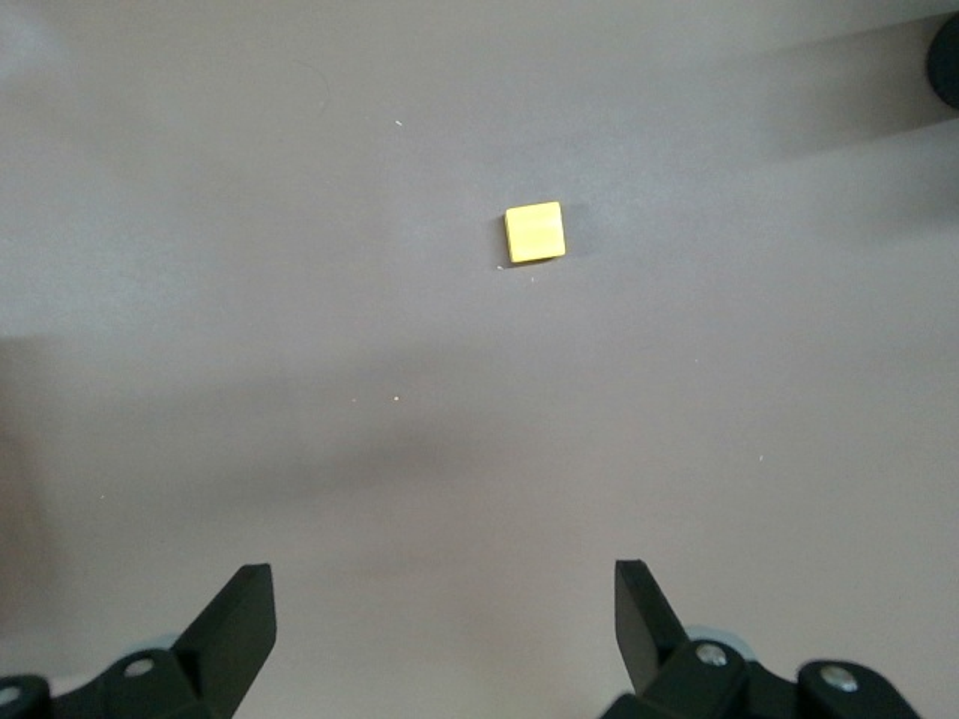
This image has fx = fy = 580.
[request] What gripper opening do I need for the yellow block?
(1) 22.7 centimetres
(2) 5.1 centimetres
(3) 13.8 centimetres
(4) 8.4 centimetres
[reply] 2
